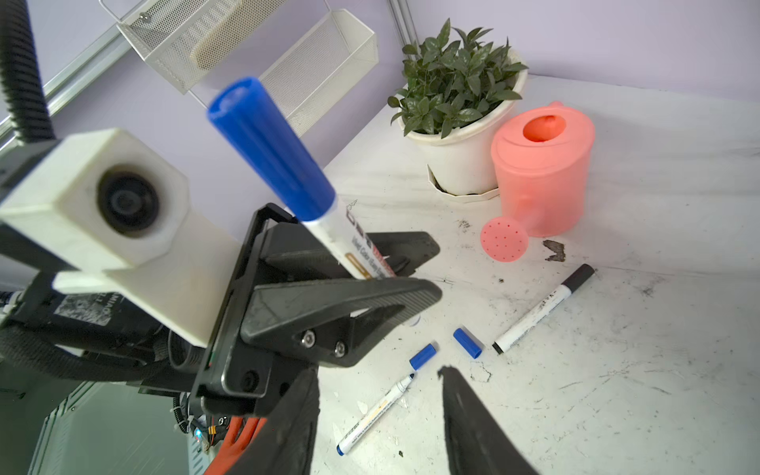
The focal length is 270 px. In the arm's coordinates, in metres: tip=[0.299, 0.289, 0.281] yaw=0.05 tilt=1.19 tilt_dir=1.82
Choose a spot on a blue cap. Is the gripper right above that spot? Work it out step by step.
Blue cap: pixel (244, 114)
Where the gripper would land: (482, 433)
Error right in the image: about 0.011 m, after correcting for the viewing angle (in raw pixels, the point is left of the landing spot)
Error up in the image: about 0.029 m
Image right, in the arm's axes = (cos(yaw), sin(yaw)) = (cos(0.05), sin(0.05)) = (0.999, 0.050)
Image up, in the arm's axes = (-sin(yaw), cos(yaw)) = (-0.050, 0.999)
Move = error right * image right + error up * image up = 0.011 * (0.999, 0.050) + 0.029 * (-0.050, 0.999) = (0.010, 0.030) m
New position = tip + move = (0.299, 0.289) + (0.010, 0.030) = (0.309, 0.319) m
Distance to move = sqrt(0.010^2 + 0.030^2) = 0.032 m
Lined up (within 0.02 m)? 0.032 >= 0.02, so no
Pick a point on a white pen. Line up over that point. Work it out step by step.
White pen: pixel (378, 409)
Where the gripper would land: (482, 433)
Error right in the image: about -0.119 m
Error up in the image: about 0.026 m
Image right, in the arm's axes = (cos(yaw), sin(yaw)) = (cos(0.05), sin(0.05)) = (0.999, 0.050)
Image up, in the arm's axes = (-sin(yaw), cos(yaw)) = (-0.050, 0.999)
Move = error right * image right + error up * image up = -0.119 * (0.999, 0.050) + 0.026 * (-0.050, 0.999) = (-0.120, 0.020) m
New position = tip + move = (0.299, 0.289) + (-0.120, 0.020) = (0.179, 0.309) m
Distance to move = sqrt((-0.120)^2 + 0.020^2) = 0.122 m
Lined up before moving (within 0.02 m)? 0.122 >= 0.02, so no
